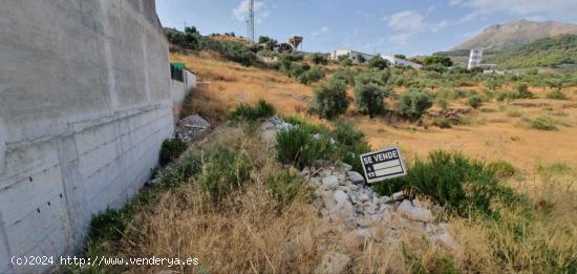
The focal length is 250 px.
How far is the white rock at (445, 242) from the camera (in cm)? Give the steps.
Edge pixels: (433, 235), (455, 248)
Actual span ≈ 23.5 cm
Span in the image = sqrt((455 - 433)^2 + (248 - 235)^2) = 26 px
Distance from the camera = focal length * actual span / span in the image = 250 * 23.5 / 26 = 226.0 cm
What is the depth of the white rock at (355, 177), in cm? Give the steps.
Edge pixels: (346, 172), (364, 182)
Actual span ≈ 30.9 cm
Span in the image = sqrt((364 - 346)^2 + (182 - 172)^2) = 21 px
Distance from the camera = focal length * actual span / span in the image = 250 * 30.9 / 21 = 367.9 cm
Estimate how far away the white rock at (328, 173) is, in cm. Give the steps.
Edge pixels: (320, 173), (336, 173)
Actual span ≈ 24.0 cm
Span in the image = 336 - 320 = 16 px
Distance from the camera = focal length * actual span / span in the image = 250 * 24.0 / 16 = 375.0 cm
